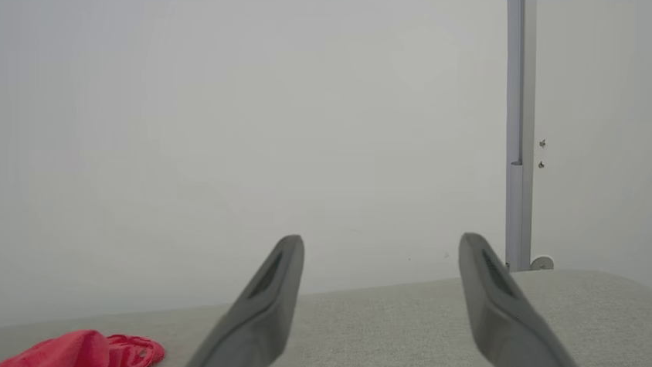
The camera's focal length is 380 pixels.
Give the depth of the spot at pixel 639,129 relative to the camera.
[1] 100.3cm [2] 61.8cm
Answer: [2] 61.8cm
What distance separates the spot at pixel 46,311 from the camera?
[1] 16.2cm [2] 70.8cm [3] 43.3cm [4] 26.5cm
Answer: [2] 70.8cm
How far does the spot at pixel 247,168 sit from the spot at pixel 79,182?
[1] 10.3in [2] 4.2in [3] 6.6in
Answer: [1] 10.3in
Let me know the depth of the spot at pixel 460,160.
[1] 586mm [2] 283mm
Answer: [1] 586mm
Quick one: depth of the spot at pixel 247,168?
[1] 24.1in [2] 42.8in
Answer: [1] 24.1in
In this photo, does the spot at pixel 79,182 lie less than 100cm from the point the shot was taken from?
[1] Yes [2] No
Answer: [1] Yes
